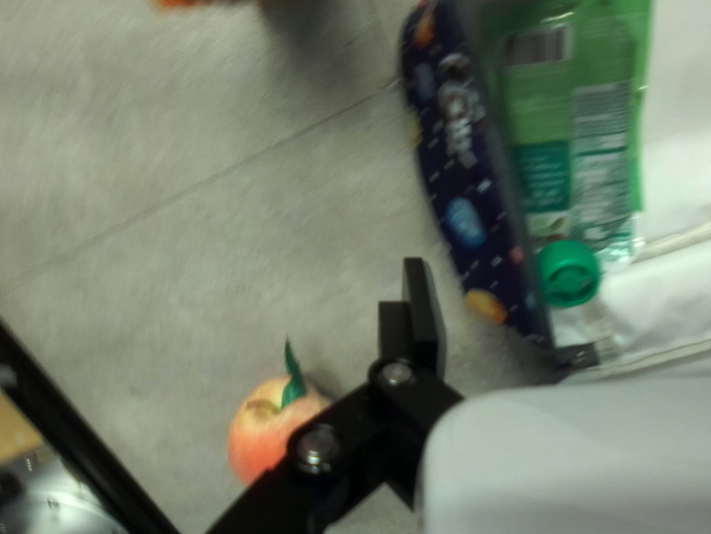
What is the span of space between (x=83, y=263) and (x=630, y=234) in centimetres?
32.4

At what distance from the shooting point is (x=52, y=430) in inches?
14.86

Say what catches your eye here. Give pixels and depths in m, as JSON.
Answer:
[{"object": "green pouch", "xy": [574, 129], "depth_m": 0.253}]

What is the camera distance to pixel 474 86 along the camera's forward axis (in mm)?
196

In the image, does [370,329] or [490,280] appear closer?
[490,280]

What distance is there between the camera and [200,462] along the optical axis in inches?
15.78

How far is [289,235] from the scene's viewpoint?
1.049 feet

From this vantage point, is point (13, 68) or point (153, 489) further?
point (153, 489)

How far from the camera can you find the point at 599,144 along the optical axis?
10.01 inches

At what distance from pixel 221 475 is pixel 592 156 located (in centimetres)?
33.9

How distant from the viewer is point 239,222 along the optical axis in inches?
12.55

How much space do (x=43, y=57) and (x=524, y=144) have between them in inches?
10.27

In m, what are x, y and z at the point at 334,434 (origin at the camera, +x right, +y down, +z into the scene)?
(-0.004, 0.032, 0.101)

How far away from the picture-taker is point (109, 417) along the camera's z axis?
15.34 inches

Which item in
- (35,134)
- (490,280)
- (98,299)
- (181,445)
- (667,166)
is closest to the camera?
(490,280)

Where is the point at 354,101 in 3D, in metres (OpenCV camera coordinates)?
(0.000, -0.089, 0.285)

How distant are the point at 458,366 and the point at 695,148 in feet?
0.60

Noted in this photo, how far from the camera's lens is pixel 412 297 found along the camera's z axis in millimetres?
129
